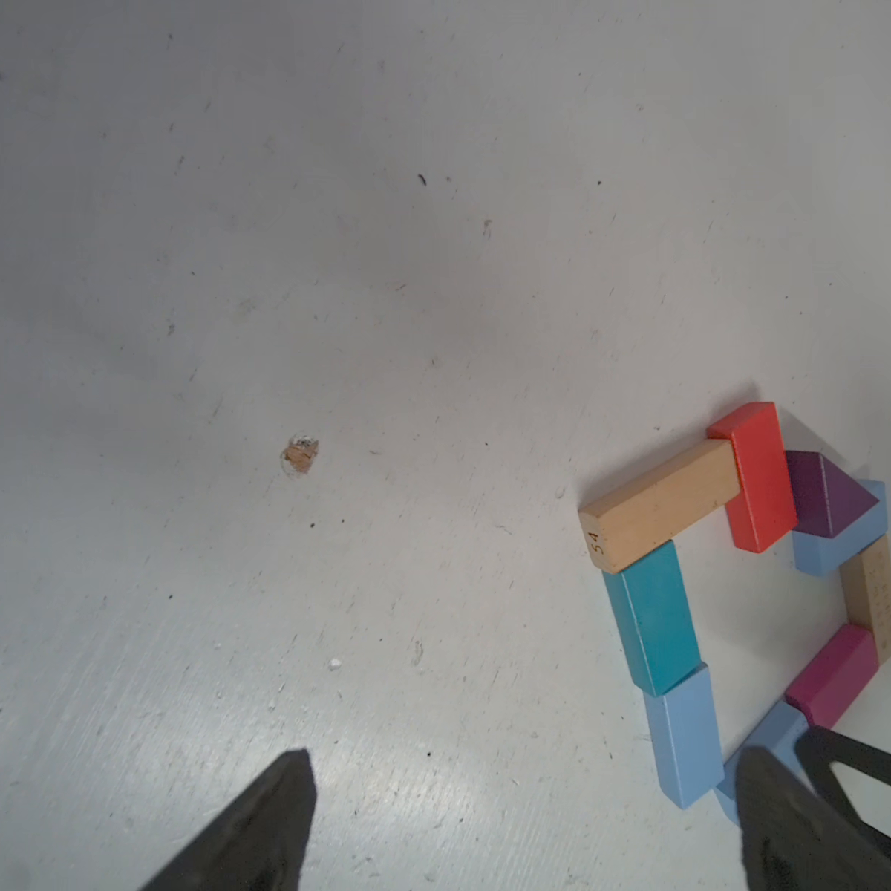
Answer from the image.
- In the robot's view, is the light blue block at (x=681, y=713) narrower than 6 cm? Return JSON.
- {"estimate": true}
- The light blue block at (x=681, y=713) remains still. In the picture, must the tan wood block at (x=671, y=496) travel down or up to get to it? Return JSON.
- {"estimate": "down"}
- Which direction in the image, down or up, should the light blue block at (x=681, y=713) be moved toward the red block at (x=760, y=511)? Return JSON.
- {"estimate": "up"}
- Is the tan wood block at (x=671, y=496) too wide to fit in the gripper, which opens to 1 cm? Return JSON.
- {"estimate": true}
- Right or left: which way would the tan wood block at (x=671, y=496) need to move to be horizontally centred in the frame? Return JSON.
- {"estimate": "left"}
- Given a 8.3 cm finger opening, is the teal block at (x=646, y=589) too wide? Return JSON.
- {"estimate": false}
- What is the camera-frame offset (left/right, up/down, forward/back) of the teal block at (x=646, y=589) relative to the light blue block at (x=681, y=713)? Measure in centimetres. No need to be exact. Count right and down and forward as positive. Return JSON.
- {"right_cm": -2, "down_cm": -6, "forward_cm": -2}
